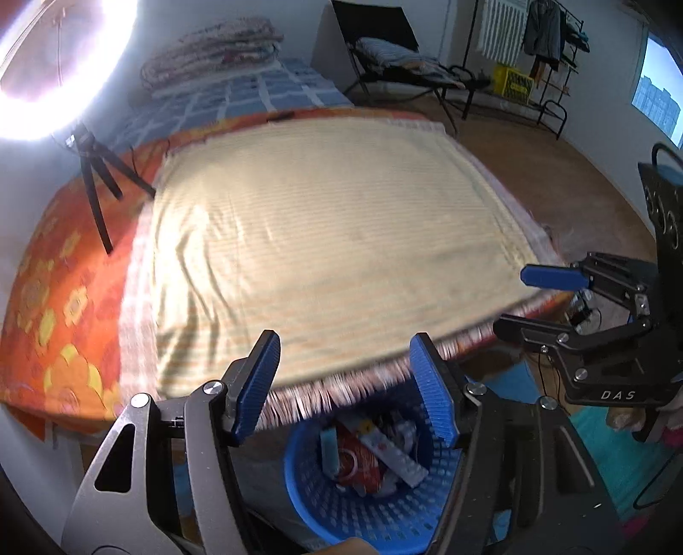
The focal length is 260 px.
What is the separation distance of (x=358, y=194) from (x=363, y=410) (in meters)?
0.36

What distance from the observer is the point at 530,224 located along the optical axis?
379 millimetres

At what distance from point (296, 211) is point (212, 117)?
0.58 meters

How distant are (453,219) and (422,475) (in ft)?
1.39

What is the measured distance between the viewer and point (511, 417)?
61mm

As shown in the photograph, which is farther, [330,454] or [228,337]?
[330,454]

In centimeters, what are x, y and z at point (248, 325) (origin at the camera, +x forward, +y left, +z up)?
(23.7, 9.0, -5.3)

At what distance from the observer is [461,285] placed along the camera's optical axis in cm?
28.5

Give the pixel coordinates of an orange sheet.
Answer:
(56, 281)

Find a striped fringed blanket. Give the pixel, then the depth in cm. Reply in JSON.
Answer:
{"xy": [333, 238], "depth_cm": 30.6}

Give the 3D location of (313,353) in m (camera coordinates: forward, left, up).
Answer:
(0.228, 0.026, -0.075)

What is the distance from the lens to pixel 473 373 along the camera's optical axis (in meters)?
0.51

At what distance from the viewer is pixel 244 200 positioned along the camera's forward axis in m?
0.34

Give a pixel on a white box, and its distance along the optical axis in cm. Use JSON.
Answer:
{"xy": [394, 454], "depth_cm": 35.9}

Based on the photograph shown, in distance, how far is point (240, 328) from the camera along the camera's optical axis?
0.23m

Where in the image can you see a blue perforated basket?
(363, 512)

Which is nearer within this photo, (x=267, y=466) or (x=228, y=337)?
(x=228, y=337)

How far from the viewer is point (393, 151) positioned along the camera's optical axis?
1.457ft

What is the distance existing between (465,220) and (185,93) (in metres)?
1.27

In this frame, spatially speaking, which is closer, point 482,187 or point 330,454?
point 330,454

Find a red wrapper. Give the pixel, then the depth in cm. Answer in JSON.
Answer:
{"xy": [356, 460], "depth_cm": 37.0}

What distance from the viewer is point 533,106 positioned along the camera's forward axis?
4.957ft
